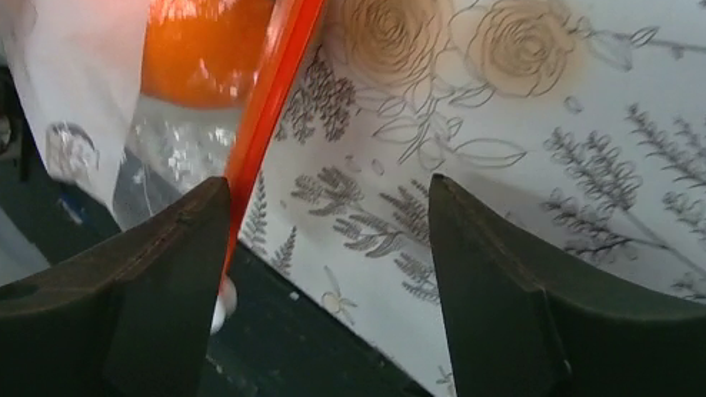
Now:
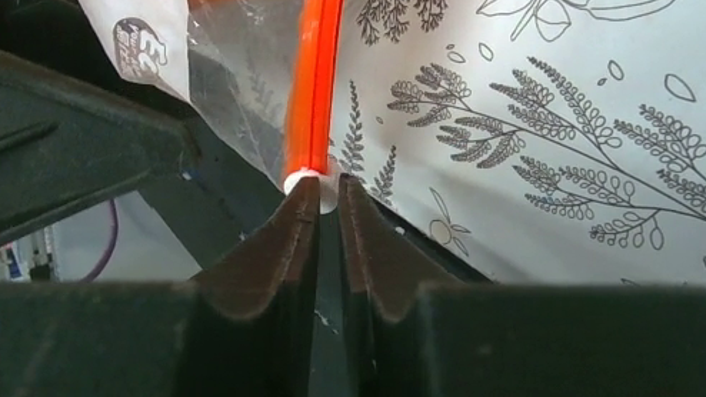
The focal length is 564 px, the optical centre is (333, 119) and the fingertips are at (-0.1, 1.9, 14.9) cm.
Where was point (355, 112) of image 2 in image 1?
[261, 193]
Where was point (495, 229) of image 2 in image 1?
[377, 306]
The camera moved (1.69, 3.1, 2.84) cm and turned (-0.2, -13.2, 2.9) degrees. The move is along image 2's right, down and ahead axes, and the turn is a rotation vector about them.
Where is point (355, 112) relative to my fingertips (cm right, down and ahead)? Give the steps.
In image 1: (261, 193)
Lens distortion: small
Without the rotation = (261, 193) rotated by (0.2, 13.2, -2.9) degrees = (395, 191)
Parallax in y = 191 - 112 = 79 px
Pixels from centre = 191 - 119 = 72 px
Depth = (focal length * move down - pixels from centre * move ahead) / parallax = (564 * 3.1 - 72 * 2.84) / 79 = (1748.4 - 204.48) / 79 = 1543.92 / 79 = 19.5 cm
Right of the camera = (x - centre x) * depth / focal length = (355 - 333) * 19.5 / 564 = 0.8 cm
Down from the camera = (y - centre y) * depth / focal length = (112 - 119) * 19.5 / 564 = -0.2 cm
From the fingertips = (right, down, depth) - fingertips = (0.8, -0.2, 19.5) - (-0.1, 1.9, 14.9) = (0.9, -2.1, 4.6) cm
Between the fingers? no
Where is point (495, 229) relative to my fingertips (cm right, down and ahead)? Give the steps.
In image 1: (377, 306)
Lens distortion: small
Without the rotation = (377, 306) rotated by (0.2, 13.2, -2.9) degrees = (522, 307)
Parallax in y = 307 - 229 = 78 px
Pixels from centre = 307 - 119 = 188 px
Depth = (focal length * move down - pixels from centre * move ahead) / parallax = (564 * 3.1 - 188 * 2.84) / 78 = (1748.4 - 533.92) / 78 = 1214.48 / 78 = 15.6 cm
Right of the camera = (x - centre x) * depth / focal length = (495 - 333) * 15.6 / 564 = 4.5 cm
Down from the camera = (y - centre y) * depth / focal length = (229 - 119) * 15.6 / 564 = 3.0 cm
From the fingertips = (right, down, depth) - fingertips = (4.5, 3.0, 15.6) - (-0.1, 1.9, 14.9) = (4.6, 1.1, 0.7) cm
Between the fingers? maybe
